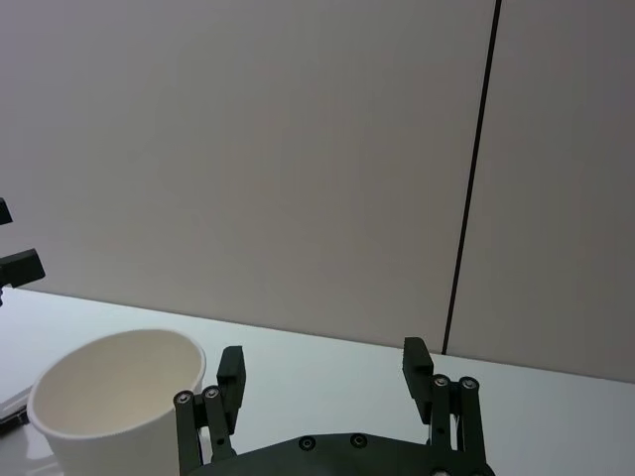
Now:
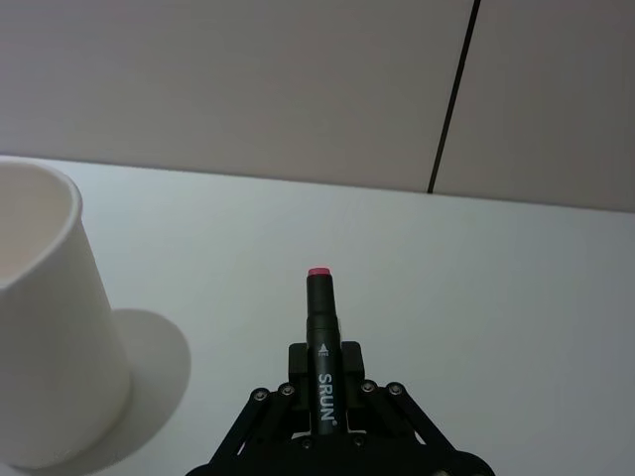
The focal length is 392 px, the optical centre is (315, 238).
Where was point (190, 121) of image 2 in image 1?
[256, 289]
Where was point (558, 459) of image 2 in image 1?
out of view
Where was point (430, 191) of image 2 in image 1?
[443, 353]
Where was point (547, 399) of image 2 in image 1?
out of view
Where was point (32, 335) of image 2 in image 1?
[165, 444]
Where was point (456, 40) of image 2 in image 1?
[453, 246]
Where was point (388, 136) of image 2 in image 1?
[407, 309]
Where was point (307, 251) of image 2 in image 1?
[339, 401]
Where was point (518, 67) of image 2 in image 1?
[502, 266]
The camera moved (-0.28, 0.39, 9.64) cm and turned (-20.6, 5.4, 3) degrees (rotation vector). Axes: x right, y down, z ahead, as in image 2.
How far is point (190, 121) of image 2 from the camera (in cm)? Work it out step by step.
In image 1: (256, 289)
Lens distortion: small
Corrected for the turn = (256, 289) rotated by (20.6, -5.4, -3) degrees = (215, 150)
Shift in y = 150 - 121 = 29 px
Pixels from centre = 150 - 238 = -88 px
Depth = (focal length * move down - pixels from centre * move ahead) / shift = (392 * 0.39 - (-88) * 9.64) / 29 = (152.88 - (-848.32)) / 29 = 1001.2 / 29 = 34.5 cm
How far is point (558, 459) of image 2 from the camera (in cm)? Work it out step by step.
In image 1: out of view, so can't triangulate
Depth ~ 19.5 cm
